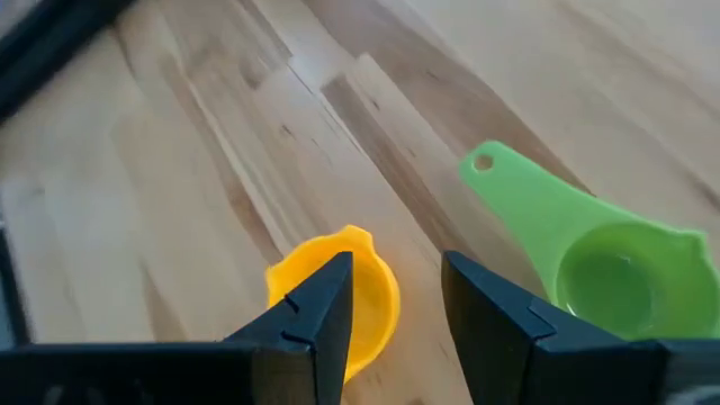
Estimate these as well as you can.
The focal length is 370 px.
- Someone facing the camera is told to glance toward the green cup at (626,270). With 12 o'clock straight ahead, should they glance nearer 9 o'clock or 3 o'clock?
- 9 o'clock
- If someone looked at this image through the back of the sheet, on which side of the green cup at (626,270) would they see the yellow cup at (376,291), right or left?
- right
